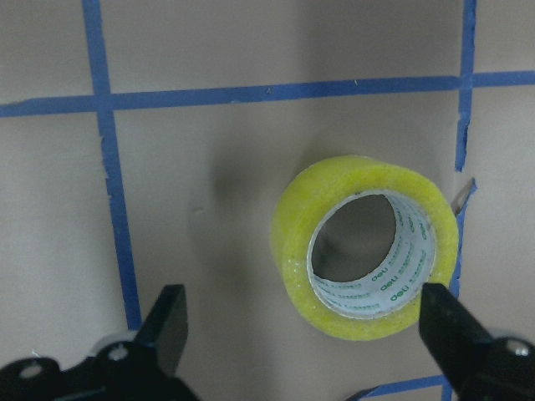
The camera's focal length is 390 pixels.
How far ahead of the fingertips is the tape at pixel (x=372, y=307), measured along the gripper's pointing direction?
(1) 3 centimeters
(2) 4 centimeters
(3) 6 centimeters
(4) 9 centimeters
(4)
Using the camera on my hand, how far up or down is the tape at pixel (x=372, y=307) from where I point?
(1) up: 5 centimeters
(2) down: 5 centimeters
(2)
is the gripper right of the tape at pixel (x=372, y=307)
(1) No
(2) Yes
(1)
